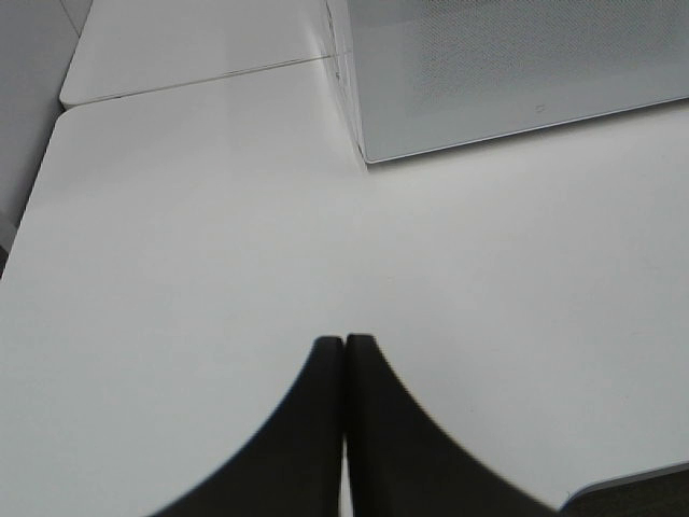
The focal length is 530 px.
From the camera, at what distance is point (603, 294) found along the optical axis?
408 mm

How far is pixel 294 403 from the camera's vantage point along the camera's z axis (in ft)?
0.285

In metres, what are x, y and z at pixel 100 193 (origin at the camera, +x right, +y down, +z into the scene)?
(-0.258, -0.044, 0.570)

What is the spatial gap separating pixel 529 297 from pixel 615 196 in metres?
0.139

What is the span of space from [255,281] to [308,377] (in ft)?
1.221

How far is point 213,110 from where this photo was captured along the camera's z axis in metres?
0.647

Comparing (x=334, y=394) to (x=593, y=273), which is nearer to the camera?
(x=334, y=394)

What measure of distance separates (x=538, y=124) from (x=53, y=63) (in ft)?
2.054

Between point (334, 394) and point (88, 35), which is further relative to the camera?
point (88, 35)

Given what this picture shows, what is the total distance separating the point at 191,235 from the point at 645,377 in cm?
39.1

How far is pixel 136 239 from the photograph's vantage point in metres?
0.516

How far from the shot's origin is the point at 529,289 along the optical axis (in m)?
0.419

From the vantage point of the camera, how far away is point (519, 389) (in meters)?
0.368

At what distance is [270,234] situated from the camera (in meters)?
0.497

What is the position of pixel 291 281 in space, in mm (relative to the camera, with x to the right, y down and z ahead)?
(-44, 40, 456)

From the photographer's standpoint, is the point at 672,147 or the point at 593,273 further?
the point at 672,147

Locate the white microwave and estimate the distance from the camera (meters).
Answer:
[506, 65], 0.466 meters

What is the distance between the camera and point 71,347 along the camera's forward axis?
44.2 centimetres
